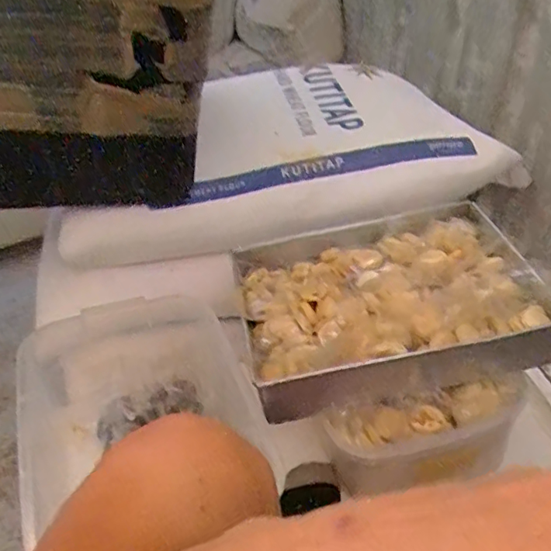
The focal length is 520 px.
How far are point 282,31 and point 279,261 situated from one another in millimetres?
877

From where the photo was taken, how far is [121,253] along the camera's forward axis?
2.468ft

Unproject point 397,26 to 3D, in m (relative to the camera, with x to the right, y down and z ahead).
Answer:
(0.269, -0.548, 1.150)

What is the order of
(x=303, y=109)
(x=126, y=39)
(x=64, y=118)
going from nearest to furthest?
(x=126, y=39)
(x=64, y=118)
(x=303, y=109)

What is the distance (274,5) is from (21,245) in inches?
33.35

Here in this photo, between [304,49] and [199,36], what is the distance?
2.938 ft

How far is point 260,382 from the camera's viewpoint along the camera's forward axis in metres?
0.529

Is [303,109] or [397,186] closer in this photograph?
[397,186]

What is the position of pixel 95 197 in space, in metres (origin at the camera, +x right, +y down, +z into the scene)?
(-0.259, -0.112, 0.748)

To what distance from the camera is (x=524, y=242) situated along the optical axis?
881 millimetres

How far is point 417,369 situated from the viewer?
0.547m

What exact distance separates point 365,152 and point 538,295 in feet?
1.186

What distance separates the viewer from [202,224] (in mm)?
757

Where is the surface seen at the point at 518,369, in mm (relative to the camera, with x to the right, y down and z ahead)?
(260, 101, 560)

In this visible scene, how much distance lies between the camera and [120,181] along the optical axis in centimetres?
73.3

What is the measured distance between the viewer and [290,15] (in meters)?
1.305

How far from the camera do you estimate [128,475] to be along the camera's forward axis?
22.7 centimetres

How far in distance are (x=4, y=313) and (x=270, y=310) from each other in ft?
2.243

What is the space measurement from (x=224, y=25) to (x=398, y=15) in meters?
0.431

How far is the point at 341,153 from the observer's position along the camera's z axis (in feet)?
2.662

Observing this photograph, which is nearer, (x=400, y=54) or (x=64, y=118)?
(x=64, y=118)

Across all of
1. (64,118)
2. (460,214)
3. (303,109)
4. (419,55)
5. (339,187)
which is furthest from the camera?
(419,55)

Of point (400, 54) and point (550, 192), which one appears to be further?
point (400, 54)
